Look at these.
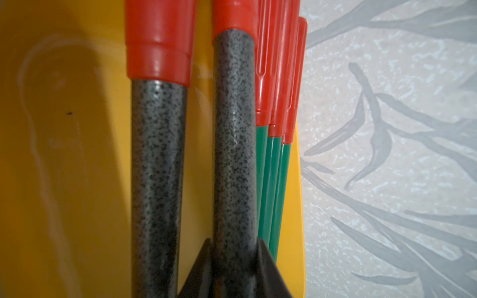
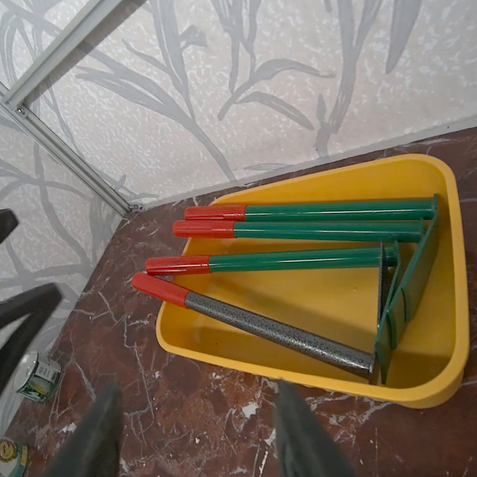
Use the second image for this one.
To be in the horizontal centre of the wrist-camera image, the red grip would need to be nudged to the right.
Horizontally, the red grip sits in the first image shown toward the left.
